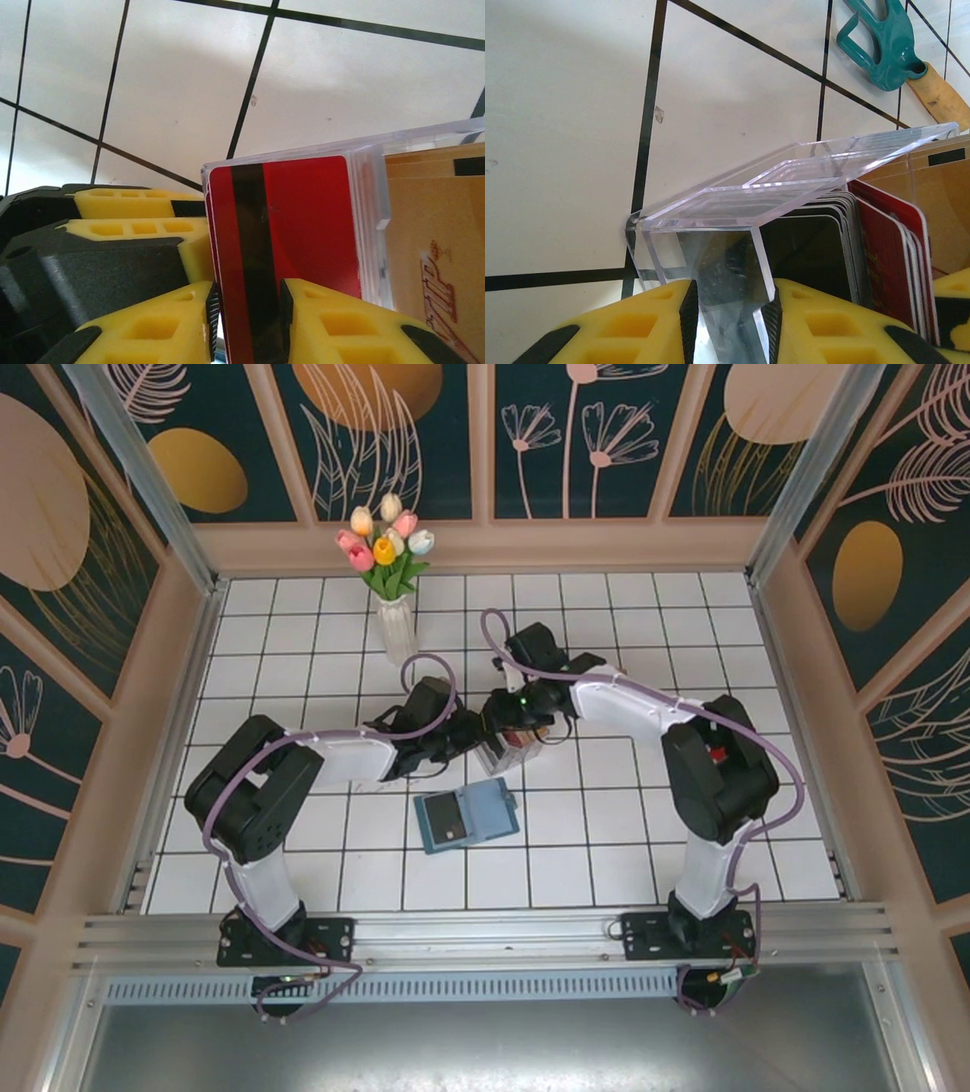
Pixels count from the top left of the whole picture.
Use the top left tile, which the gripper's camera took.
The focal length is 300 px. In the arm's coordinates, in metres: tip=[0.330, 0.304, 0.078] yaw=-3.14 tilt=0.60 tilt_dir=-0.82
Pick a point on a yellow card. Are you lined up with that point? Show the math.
Yellow card: pixel (436, 250)
Going straight down, the gripper lands at: (254, 291)
Gap right in the picture ≈ 0.051 m
Gap up in the picture ≈ 0.016 m
Picture right, in the arm's axes = (cos(yaw), sin(yaw)) = (cos(-3.14), sin(-3.14)) = (-1.000, -0.002)
Picture up, in the arm's axes = (-sin(yaw), cos(yaw)) = (0.002, -1.000)
Move = gap right · picture right + gap up · picture up = 0.051 · (-1.000, -0.002) + 0.016 · (0.002, -1.000) = (-0.051, -0.016) m
Target = tip + move = (0.330, 0.304) + (-0.051, -0.016) = (0.279, 0.288) m
Distance to move = √((-0.051)² + (-0.016)²) = 0.053 m
Lined up (within 0.02 m)? 0.053 ≥ 0.02, so no
